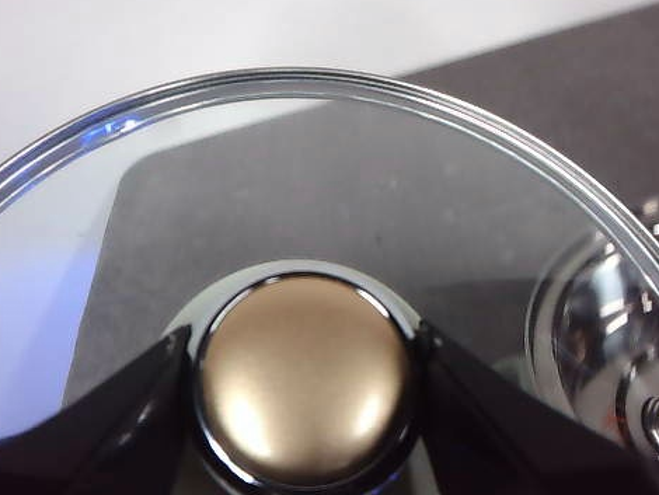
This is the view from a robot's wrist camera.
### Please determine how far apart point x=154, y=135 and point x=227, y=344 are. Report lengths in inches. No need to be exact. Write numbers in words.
Thirty-three inches.

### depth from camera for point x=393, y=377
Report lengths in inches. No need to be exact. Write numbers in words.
Four inches.

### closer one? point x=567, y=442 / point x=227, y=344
Point x=567, y=442.

